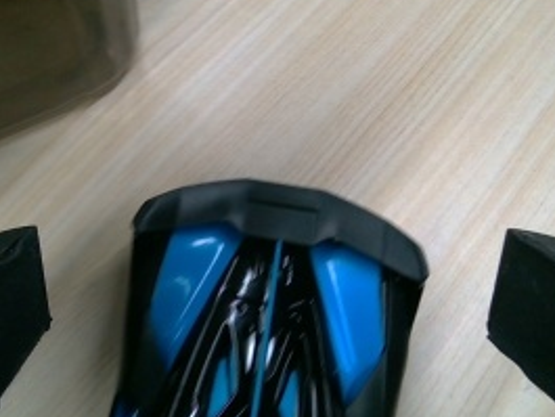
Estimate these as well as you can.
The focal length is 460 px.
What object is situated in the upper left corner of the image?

A translucent brownish container

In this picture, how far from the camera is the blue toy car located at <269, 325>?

Around 10.1cm.

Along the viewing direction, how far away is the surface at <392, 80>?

Around 17.0cm.

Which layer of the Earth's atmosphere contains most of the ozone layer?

The stratosphere

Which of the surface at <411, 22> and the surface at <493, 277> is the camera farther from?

The surface at <411, 22>.

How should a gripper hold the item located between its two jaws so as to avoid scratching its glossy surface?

Gently, by its sides

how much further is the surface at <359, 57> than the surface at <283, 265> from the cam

Around 6.6cm.

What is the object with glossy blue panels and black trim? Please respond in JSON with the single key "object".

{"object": "toy car"}

